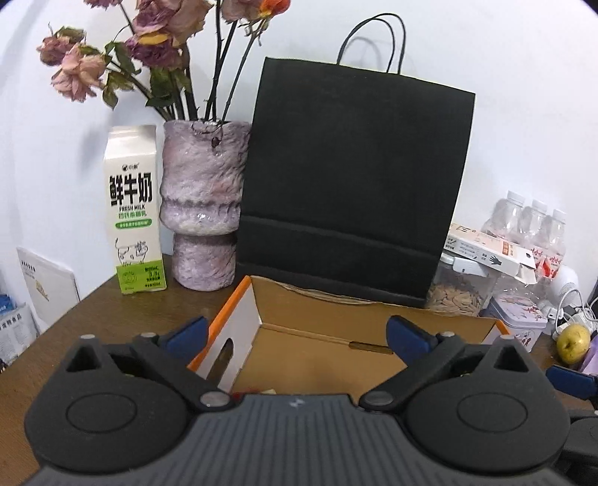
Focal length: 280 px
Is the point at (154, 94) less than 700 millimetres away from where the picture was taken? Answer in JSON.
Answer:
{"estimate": true}
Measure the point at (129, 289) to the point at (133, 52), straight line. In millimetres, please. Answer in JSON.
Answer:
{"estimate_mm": 315}
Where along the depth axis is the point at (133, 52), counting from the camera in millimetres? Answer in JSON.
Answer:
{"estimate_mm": 193}
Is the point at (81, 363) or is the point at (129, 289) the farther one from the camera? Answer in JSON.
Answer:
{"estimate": "point at (129, 289)"}
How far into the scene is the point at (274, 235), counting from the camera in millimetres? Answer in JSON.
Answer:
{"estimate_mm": 344}
